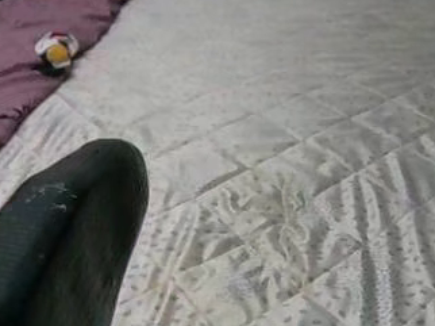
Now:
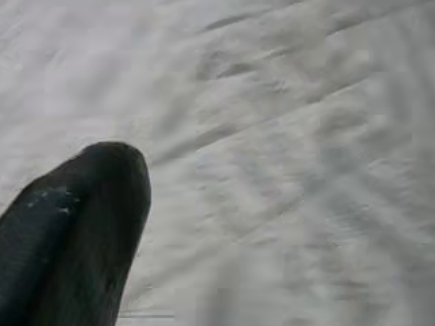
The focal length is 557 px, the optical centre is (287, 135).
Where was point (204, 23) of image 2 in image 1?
[201, 182]
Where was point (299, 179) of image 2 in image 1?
out of view
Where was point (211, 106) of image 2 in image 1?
[203, 304]
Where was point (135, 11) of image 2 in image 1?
hidden
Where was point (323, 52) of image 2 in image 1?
[310, 221]
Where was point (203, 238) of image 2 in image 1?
out of view
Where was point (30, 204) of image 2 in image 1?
on the gripper
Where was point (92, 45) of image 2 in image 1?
hidden
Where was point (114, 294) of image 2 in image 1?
on the gripper
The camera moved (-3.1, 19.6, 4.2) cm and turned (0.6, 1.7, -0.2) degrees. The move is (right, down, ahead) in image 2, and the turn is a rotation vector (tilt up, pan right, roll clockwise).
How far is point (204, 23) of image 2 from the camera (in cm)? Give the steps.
Same point in image 1: (201, 182)
Lens distortion: small
Without the rotation = (201, 182) rotated by (-0.6, -1.7, 0.2) degrees = (184, 188)
Disparity in y = 188 - 23 = 165 px
Pixels from centre = 188 - 135 = 53 px
Depth = (focal length * move down - pixels from centre * move ahead) / disparity = (557 * 19.6 - 53 * 4.2) / 165 = (10917.2 - 222.6) / 165 = 10694.6 / 165 = 64.8 cm
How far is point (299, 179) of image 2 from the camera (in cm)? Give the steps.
Same point in image 1: out of view, so can't triangulate
Estimated depth ≈ 41.4 cm
